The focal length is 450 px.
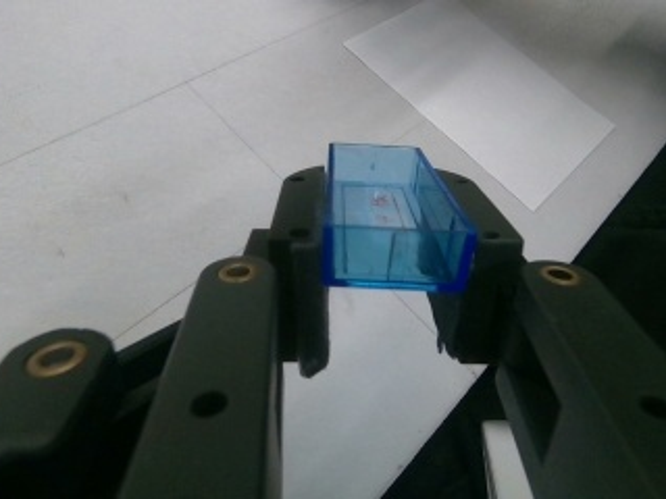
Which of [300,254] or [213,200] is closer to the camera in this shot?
[300,254]

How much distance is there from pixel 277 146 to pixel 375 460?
0.148 m

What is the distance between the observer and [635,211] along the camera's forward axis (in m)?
0.268

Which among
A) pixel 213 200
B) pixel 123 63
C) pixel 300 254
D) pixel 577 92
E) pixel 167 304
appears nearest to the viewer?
pixel 300 254

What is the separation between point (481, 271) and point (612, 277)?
0.191m

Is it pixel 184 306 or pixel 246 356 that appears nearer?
pixel 246 356

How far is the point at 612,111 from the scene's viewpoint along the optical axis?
0.960 ft

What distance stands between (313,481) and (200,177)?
0.135m

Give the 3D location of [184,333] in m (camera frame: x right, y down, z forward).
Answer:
(-0.021, 0.012, 0.065)

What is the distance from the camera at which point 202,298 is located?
7.4 centimetres

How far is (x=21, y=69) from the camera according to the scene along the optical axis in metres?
0.214

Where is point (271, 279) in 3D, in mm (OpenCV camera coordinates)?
(-11, 5, 79)

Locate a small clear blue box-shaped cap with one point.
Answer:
[392,213]

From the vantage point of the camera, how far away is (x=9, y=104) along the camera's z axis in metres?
0.204

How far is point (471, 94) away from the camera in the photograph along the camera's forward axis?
0.888 feet

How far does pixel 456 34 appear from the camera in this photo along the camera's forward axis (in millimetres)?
295

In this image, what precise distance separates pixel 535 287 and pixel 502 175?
0.186m

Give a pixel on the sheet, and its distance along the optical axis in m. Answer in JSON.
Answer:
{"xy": [483, 98], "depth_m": 0.271}

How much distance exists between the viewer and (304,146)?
0.747 ft
